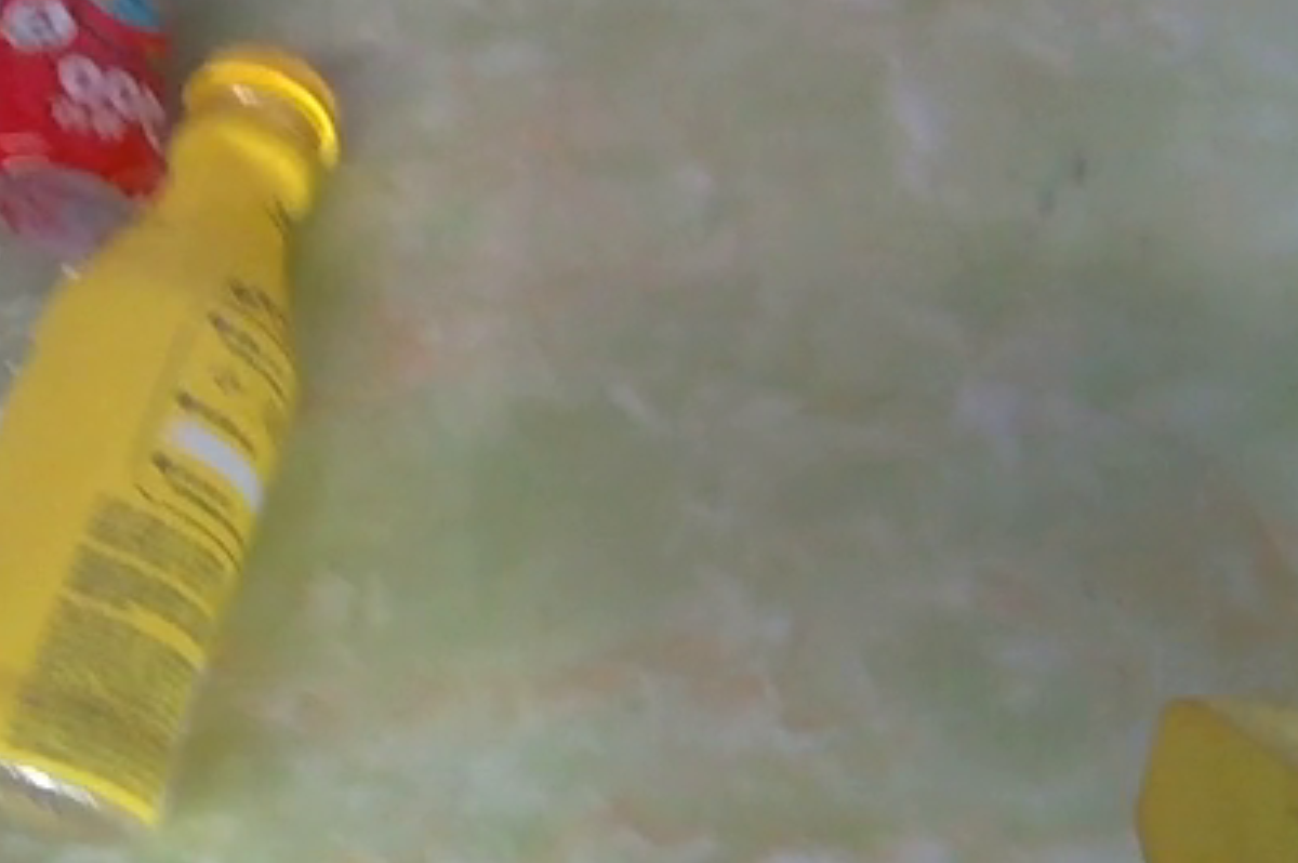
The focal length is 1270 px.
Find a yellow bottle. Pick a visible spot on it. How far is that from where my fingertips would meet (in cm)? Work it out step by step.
Where the fingertips would meet: pixel (509, 776), depth ~ 9.3 cm
Yellow bottle: pixel (34, 699), depth ~ 23.9 cm
Ahead = object depth - fingertip depth = 23.9 - 9.3 = 14.6 cm
Right of the fingertips ~ -8.8 cm
Down from the fingertips ~ 4.3 cm
Distance = sqrt(ahead**2 + right**2 + down**2) = sqrt(14.6**2 + (-8.8)**2 + 4.3**2) = 17.6 cm
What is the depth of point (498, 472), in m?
0.310
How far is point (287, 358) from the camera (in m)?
0.314
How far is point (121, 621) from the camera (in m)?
0.255
